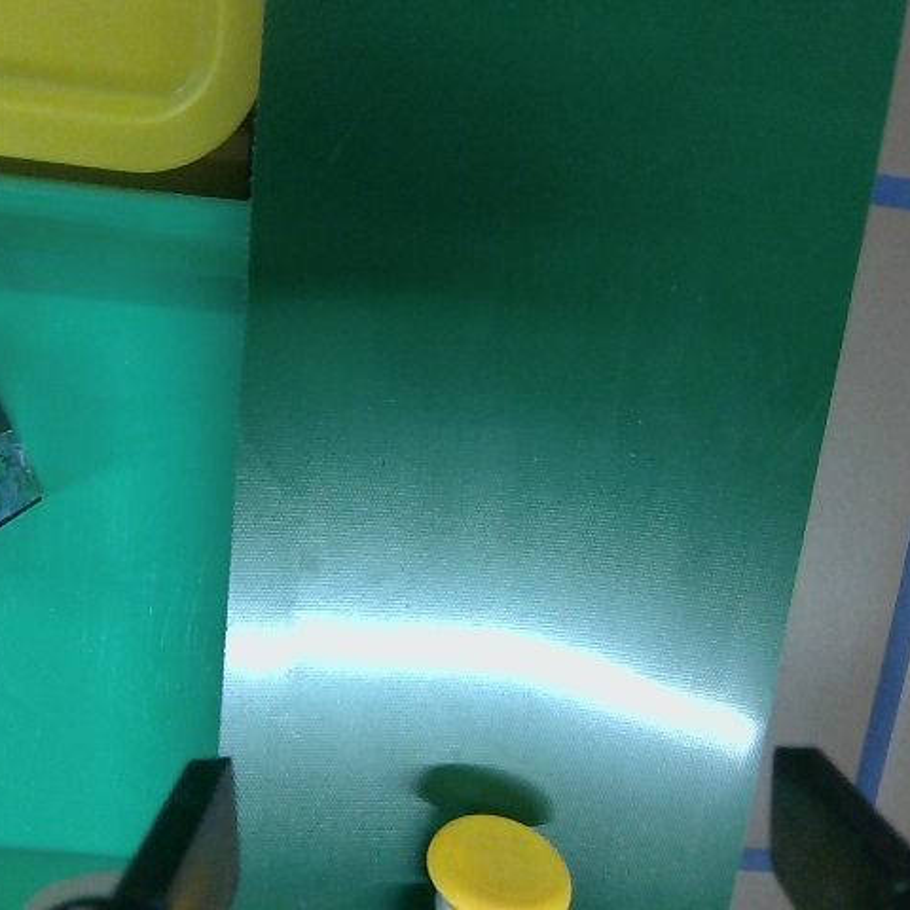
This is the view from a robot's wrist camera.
> Quick sanity check: is the green tray at (18,715) closer than 40 cm to the end effector tips?
yep
> What left/right and up/down correction puts the yellow tray at (97,84) dead ahead of the jaws? Use a full sentence.
Along its own axes, the gripper should go toward the yellow tray at (97,84) by 11.3 cm to the left and 15.7 cm up.
> how far is the yellow tray at (97,84) in front of gripper along the direction its pointing
Use a full sentence.
In the pointing direction, the distance still to close between the jaws and the yellow tray at (97,84) is 12.2 cm.
